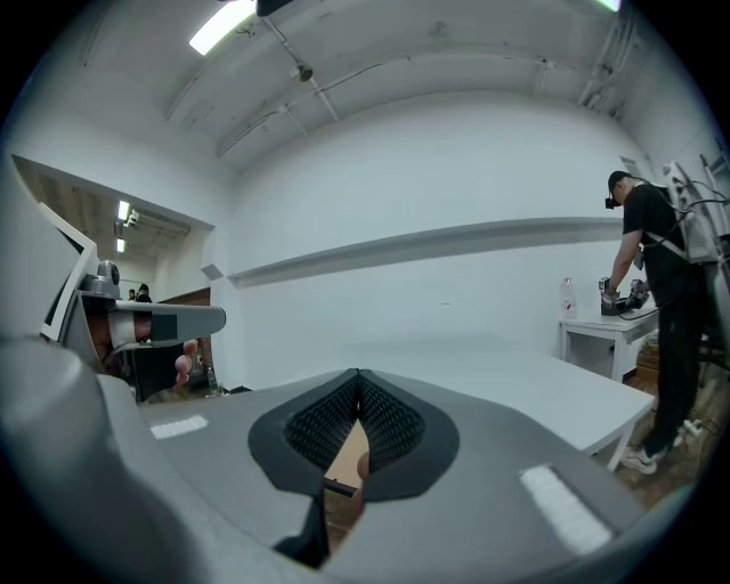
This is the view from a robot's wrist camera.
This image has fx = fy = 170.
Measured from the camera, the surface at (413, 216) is 1.070 metres away.
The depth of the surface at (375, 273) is 1.244 metres.
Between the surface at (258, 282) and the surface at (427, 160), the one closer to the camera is the surface at (427, 160).
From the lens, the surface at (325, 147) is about 1.389 metres away.
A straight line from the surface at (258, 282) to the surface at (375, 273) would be 1.265 metres long.
